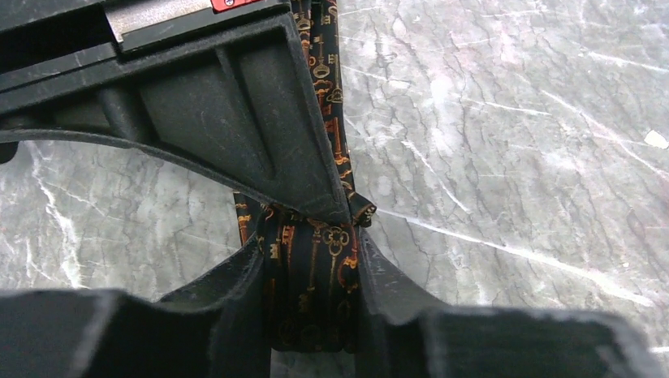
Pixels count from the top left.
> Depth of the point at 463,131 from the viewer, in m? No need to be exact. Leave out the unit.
0.18
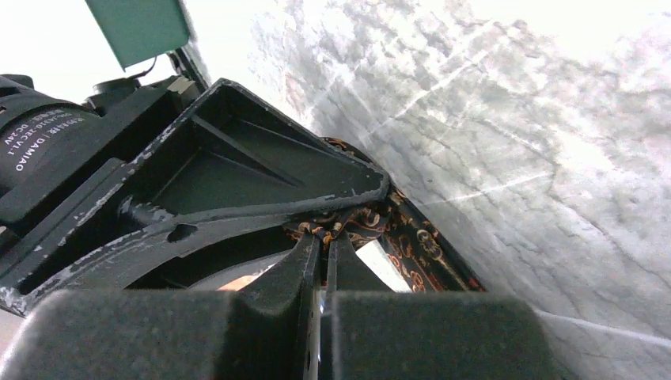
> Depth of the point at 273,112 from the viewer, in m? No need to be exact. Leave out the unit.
0.14
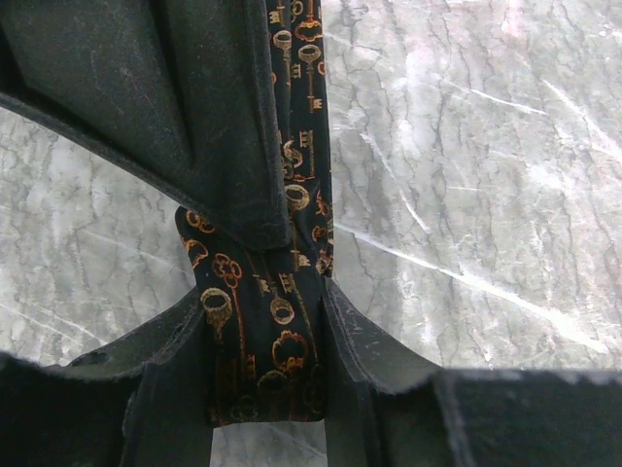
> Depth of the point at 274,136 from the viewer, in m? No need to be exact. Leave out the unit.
0.10
